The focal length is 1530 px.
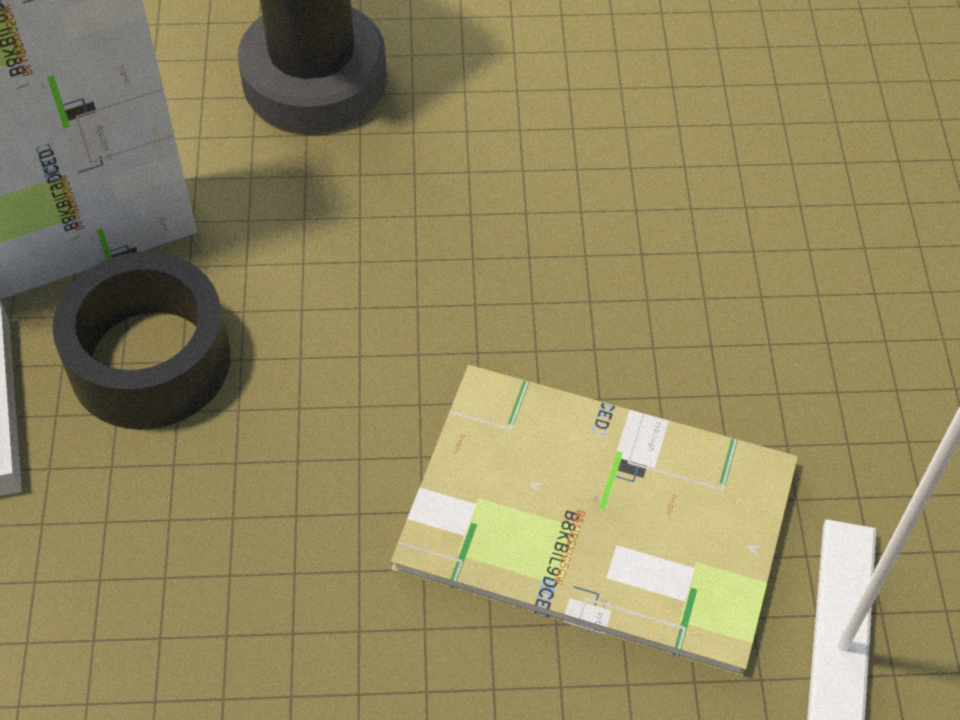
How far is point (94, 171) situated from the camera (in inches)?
37.69

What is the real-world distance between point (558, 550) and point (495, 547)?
3.7 cm

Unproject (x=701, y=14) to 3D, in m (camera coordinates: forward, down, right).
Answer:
(1.166, -0.263, 0.169)

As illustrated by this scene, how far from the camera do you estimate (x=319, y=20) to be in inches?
40.70

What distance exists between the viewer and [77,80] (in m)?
0.893

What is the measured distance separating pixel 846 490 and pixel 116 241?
500mm

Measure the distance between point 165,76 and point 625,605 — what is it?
20.86 inches

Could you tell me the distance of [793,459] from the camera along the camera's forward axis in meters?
0.939

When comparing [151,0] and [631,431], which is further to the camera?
[151,0]

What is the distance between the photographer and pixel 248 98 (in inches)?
43.29

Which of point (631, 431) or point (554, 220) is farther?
point (554, 220)

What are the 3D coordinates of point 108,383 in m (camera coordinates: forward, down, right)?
(0.922, 0.014, -0.224)

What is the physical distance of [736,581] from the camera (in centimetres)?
89.3

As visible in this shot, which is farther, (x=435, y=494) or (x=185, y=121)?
(x=185, y=121)

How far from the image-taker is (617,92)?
112.1 cm

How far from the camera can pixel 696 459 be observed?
938 mm

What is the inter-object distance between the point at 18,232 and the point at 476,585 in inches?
14.53
